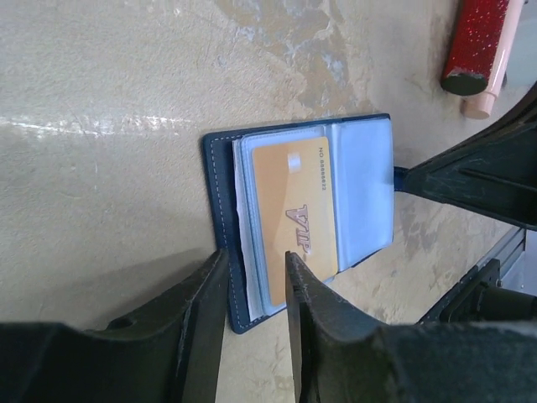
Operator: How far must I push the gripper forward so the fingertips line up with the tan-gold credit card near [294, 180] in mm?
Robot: 45 mm
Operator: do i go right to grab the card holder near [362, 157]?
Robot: Yes
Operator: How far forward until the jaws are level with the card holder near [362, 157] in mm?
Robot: 86 mm
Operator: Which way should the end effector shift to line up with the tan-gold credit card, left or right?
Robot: Right
